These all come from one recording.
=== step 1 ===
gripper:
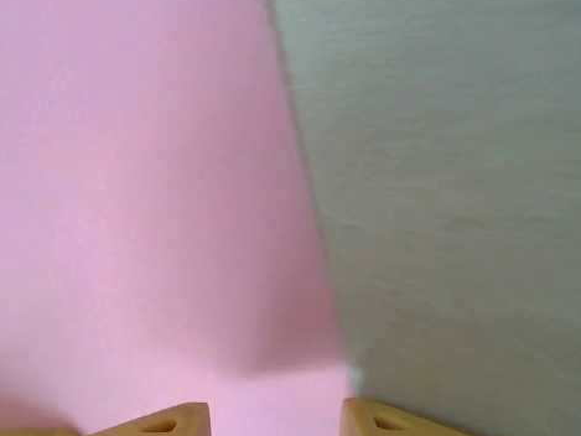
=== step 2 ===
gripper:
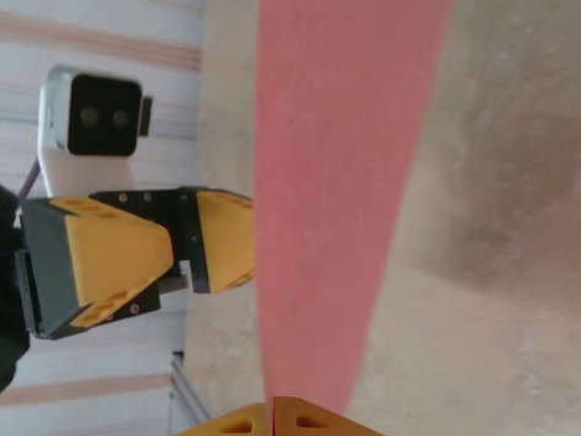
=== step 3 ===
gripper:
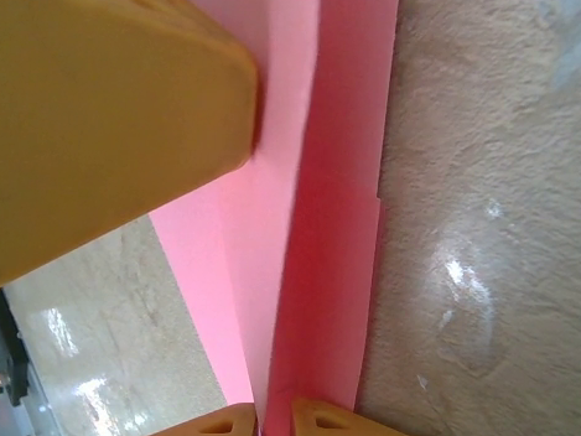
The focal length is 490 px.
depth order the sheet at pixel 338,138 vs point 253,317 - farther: point 253,317
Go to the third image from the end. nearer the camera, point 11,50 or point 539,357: point 539,357
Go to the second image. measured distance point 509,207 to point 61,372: 70.1 cm
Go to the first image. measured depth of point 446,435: 7.4 cm
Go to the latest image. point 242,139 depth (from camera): 6.5 cm
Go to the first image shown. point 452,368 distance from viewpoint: 7.6 cm
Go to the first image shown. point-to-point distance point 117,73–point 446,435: 8.0 cm
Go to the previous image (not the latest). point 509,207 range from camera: 25.3 cm
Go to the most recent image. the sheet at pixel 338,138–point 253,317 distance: 4.2 cm
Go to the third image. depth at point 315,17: 6.8 cm
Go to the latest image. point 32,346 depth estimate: 30.4 cm
